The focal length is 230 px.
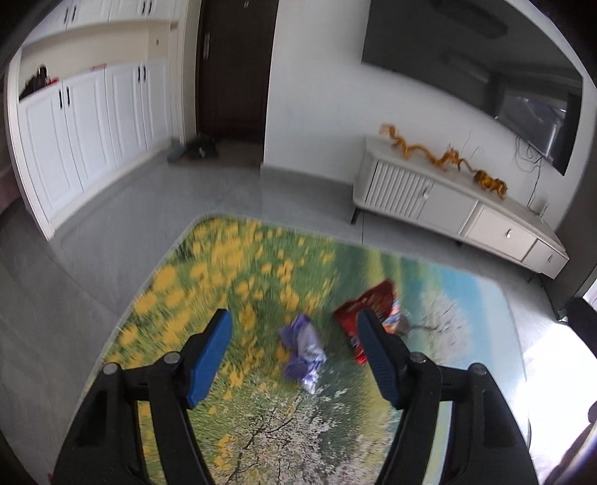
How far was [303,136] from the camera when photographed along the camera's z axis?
1.223m

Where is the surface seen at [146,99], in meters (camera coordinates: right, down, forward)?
(-1.237, -1.264, 1.280)

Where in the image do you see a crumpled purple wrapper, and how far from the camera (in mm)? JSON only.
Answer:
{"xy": [302, 351], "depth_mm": 192}

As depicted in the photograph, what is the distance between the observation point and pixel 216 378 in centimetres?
18.8

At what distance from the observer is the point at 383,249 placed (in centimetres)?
107.3

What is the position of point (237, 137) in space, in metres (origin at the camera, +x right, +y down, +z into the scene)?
(-0.549, -1.082, 1.934)

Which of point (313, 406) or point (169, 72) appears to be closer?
point (313, 406)

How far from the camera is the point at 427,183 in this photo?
35.64 inches

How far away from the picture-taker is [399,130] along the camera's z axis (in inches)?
39.80

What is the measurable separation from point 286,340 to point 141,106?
207.3 centimetres

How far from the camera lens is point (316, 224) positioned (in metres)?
1.155

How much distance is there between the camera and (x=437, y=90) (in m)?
0.789

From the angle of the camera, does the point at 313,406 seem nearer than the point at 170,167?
Yes

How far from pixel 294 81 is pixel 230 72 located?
3.283 ft

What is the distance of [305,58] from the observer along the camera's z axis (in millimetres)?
894

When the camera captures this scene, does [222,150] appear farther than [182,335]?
Yes

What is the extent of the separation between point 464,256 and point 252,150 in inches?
71.22

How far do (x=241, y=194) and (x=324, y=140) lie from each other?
22.60 inches

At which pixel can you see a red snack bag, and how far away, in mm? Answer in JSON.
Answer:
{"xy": [380, 298], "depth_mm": 204}

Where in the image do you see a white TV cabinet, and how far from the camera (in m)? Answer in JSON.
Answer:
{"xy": [448, 202], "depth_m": 0.926}
